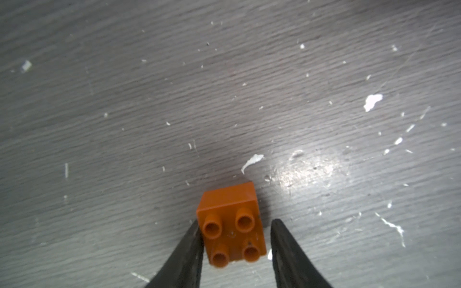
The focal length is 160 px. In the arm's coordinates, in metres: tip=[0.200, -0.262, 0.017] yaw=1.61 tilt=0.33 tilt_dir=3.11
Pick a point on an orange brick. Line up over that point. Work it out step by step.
Orange brick: at (228, 196)
Where the gripper would land: (234, 229)
Offset right in the picture ≈ -0.003 m
Offset up in the picture ≈ 0.023 m
Picture right, in the arm's axes = (cos(yaw), sin(yaw)) = (cos(1.61), sin(1.61)) = (-0.039, 0.999)
Picture up, in the arm's axes = (-sin(yaw), cos(yaw)) = (-0.999, -0.039)
Move = offset right × picture right + offset up × picture up = -0.003 × (-0.039, 0.999) + 0.023 × (-0.999, -0.039) = (-0.023, -0.004) m
New position = tip + move = (0.200, -0.262) + (-0.023, -0.004) = (0.177, -0.266) m
Length of the move = √((-0.023)² + (-0.004)²) = 0.023 m
Lined up before moving (within 0.02 m)? 0.023 ≥ 0.02, so no
